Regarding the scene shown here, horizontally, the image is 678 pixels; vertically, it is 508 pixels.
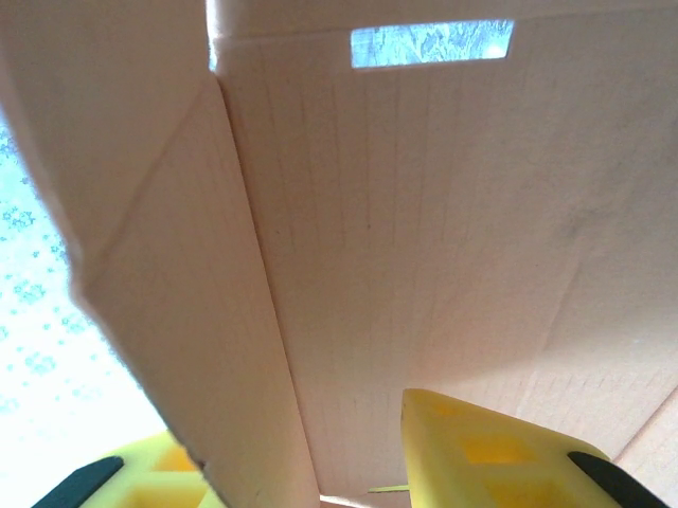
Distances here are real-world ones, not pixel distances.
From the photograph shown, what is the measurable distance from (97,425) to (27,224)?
338 mm

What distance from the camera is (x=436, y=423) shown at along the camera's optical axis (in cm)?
7.4

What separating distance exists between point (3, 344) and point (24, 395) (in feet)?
0.28

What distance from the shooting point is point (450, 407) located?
0.08 meters

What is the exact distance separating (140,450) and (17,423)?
788 mm

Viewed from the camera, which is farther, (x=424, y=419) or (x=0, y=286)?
(x=0, y=286)

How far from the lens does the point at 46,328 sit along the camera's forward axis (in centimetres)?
64.7

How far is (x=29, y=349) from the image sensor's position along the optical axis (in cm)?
64.6

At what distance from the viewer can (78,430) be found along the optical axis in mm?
654

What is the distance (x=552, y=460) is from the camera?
61 millimetres

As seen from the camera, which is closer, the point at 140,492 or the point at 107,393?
the point at 140,492

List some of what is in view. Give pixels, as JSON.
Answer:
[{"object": "box wall", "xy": [212, 319]}]

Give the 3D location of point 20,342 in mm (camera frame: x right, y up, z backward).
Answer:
(-504, -139, -645)

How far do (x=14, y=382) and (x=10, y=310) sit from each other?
114 mm

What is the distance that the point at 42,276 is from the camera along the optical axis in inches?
25.37

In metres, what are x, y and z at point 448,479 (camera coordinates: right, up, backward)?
(0.015, -0.032, -0.058)

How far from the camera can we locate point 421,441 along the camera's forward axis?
2.88 inches
